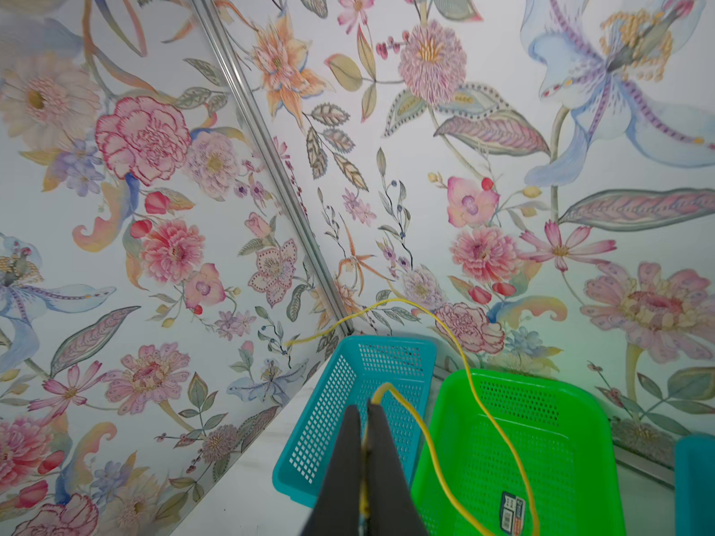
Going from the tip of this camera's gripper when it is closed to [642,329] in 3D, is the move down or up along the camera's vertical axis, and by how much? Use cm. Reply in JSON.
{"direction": "down", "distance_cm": 3.0}

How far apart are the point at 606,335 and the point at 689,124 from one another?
0.28 m

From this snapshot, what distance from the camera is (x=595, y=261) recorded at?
0.39m

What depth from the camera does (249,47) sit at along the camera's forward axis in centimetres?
60.2

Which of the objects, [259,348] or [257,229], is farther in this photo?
[259,348]

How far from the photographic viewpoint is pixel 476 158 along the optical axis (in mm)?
420

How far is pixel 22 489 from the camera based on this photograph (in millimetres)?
554

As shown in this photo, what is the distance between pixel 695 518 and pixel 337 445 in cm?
54.2

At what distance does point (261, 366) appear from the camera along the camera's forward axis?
2.762 feet

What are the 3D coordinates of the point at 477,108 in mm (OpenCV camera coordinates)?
(156, -195, 382)

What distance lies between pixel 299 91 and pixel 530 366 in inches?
26.07

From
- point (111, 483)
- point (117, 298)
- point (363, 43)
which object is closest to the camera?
point (363, 43)

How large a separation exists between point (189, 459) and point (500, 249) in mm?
826

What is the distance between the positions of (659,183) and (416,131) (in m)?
0.29

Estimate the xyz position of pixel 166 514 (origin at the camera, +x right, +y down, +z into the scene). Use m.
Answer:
(-0.446, 0.537, 0.729)

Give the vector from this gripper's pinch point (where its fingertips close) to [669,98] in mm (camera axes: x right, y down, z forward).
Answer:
(292, -196, 174)

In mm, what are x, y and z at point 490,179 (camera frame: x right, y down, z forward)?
(190, -119, 421)

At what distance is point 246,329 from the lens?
0.79m

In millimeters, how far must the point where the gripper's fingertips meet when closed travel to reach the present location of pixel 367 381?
741

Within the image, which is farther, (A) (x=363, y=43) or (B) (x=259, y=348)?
(B) (x=259, y=348)

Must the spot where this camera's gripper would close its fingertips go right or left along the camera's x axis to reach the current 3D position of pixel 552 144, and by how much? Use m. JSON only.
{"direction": "right", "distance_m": 0.232}

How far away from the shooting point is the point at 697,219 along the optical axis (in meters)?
0.30

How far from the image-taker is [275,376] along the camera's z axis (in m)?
0.88

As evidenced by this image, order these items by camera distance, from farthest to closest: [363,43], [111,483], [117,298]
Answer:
[111,483] > [117,298] > [363,43]

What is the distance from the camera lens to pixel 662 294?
0.36 metres

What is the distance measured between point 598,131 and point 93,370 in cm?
88.2

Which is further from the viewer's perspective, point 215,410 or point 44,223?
point 215,410
